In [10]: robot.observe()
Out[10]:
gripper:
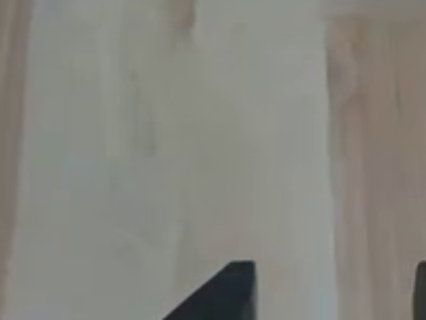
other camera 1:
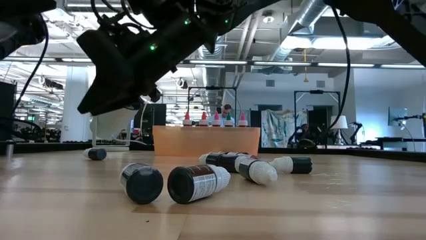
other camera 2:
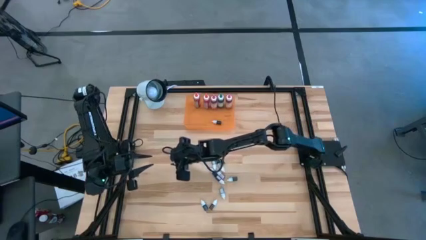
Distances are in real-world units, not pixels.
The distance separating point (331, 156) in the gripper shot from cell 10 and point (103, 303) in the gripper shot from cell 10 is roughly 7.8cm.
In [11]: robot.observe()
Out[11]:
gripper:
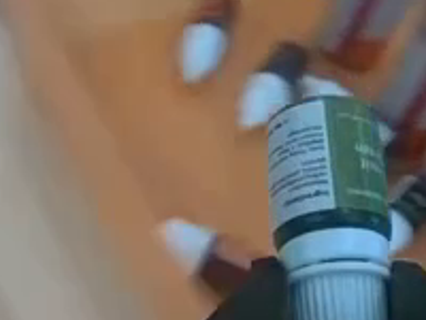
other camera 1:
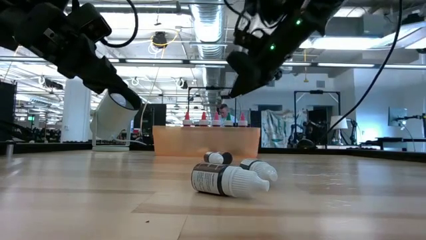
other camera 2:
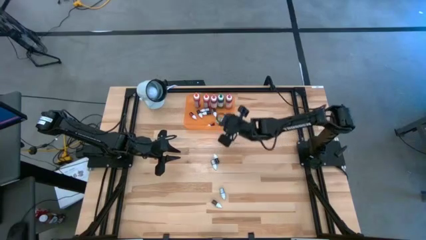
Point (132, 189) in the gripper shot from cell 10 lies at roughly 20.5cm from the camera.
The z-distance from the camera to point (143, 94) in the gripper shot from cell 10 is 22.2cm.
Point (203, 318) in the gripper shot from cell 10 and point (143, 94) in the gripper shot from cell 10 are 14.6cm apart.
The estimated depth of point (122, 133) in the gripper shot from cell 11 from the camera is 28.4cm.
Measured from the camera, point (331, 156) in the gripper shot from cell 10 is 20.5cm away.
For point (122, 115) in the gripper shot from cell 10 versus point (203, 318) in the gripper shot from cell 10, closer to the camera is point (203, 318) in the gripper shot from cell 10.
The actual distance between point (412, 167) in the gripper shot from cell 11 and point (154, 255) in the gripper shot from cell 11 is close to 11.7cm.
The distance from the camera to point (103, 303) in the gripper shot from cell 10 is 18.7cm.
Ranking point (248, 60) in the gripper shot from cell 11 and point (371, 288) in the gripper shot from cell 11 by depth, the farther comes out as point (248, 60) in the gripper shot from cell 11.
